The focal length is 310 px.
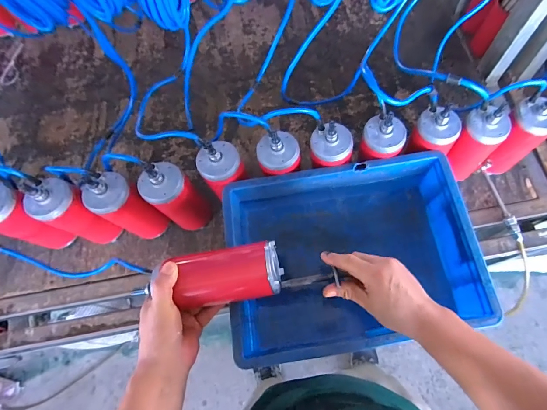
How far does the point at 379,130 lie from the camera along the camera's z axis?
1.728 ft

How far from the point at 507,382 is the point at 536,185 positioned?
0.506 meters

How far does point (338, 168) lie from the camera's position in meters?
0.552

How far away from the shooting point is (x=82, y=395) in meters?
1.337

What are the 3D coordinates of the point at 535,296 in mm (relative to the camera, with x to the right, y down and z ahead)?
(1133, 396, 1224)

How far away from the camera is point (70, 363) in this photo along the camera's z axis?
1410mm

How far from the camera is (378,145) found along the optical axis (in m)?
0.524

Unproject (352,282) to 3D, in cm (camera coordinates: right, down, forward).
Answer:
(11.0, 10.7, 41.9)

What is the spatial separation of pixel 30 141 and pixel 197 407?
1.082 meters

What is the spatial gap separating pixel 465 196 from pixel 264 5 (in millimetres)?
793

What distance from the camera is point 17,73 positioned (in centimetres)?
93.1

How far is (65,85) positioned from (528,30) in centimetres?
110.3

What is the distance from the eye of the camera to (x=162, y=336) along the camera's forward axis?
410 mm

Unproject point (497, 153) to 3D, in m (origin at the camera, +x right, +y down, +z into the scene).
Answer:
(0.481, -0.110, 0.616)

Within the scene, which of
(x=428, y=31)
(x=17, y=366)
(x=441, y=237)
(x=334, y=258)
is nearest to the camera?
(x=334, y=258)

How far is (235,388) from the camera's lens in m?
1.279

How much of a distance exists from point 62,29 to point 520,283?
6.128ft

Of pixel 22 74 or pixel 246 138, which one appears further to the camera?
pixel 22 74

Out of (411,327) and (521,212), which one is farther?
(521,212)

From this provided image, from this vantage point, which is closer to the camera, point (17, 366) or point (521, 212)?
point (521, 212)

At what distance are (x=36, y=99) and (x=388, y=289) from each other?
0.983m

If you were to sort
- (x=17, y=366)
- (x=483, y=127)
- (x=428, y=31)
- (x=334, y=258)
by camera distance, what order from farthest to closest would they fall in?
(x=17, y=366) > (x=428, y=31) > (x=483, y=127) > (x=334, y=258)

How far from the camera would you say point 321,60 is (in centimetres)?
84.3
